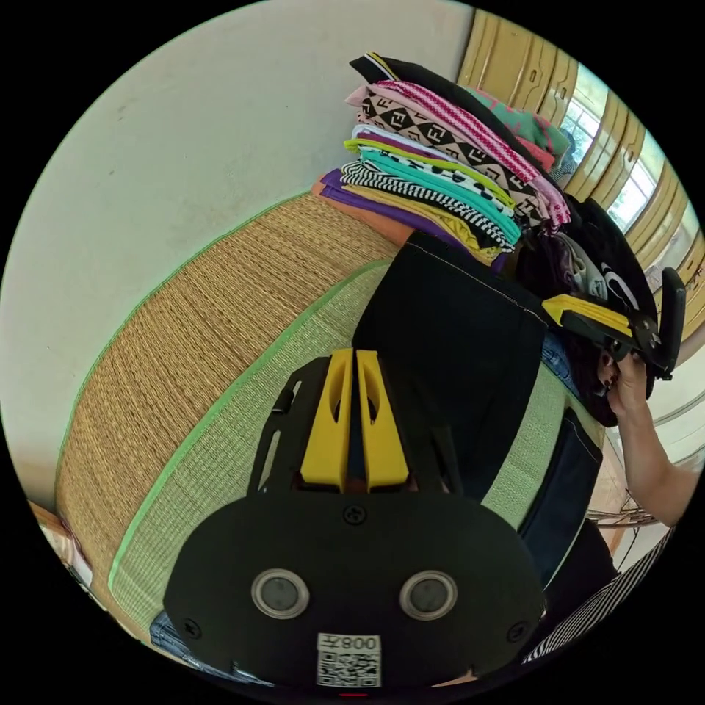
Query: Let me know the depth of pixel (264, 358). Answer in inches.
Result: The depth is 9.8 inches.
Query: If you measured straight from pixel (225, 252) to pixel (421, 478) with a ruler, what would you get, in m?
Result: Around 0.433 metres.
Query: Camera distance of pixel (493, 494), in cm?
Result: Its depth is about 21.4 centimetres.
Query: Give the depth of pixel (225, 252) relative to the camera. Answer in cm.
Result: I'd estimate 30.9 centimetres.
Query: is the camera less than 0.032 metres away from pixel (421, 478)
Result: nope
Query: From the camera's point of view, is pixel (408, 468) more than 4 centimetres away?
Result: yep
